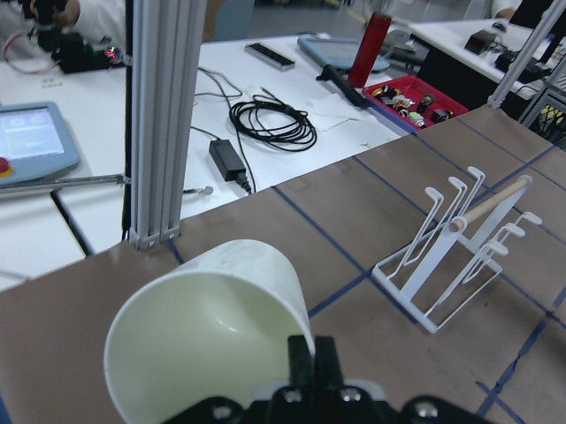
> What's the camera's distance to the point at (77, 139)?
Approximately 839 mm
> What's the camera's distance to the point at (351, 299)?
Approximately 619 mm
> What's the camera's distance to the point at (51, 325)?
Approximately 478 mm
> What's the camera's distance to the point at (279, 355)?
Approximately 201 mm
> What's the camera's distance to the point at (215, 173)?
Approximately 869 mm
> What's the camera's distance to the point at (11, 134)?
Approximately 752 mm
